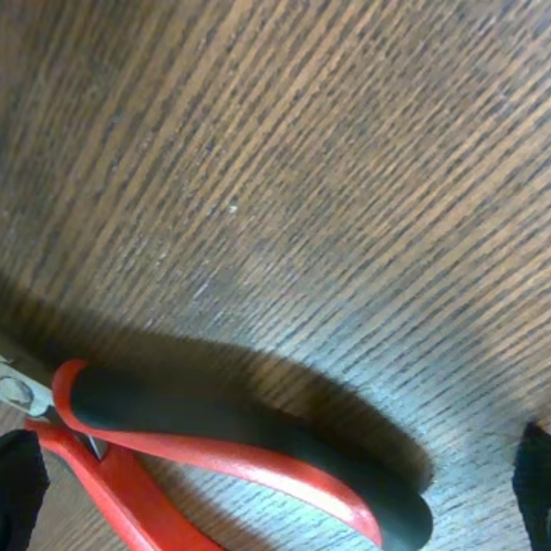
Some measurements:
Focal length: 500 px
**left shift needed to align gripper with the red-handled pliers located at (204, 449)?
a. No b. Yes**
b

